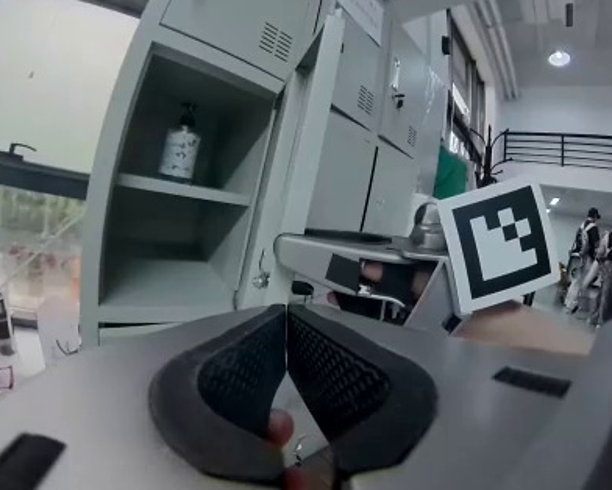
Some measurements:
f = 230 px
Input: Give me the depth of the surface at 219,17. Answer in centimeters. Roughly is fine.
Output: 26 centimeters from the camera.
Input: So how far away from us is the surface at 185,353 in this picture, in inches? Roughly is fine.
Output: 3 inches.
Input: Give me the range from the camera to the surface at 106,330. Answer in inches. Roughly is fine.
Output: Somewhere near 12 inches.
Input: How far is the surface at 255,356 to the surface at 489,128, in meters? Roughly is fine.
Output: Best guess: 2.23 meters.
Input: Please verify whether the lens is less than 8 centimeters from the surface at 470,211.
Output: No
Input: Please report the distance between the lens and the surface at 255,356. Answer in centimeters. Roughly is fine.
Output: About 9 centimeters from the camera.
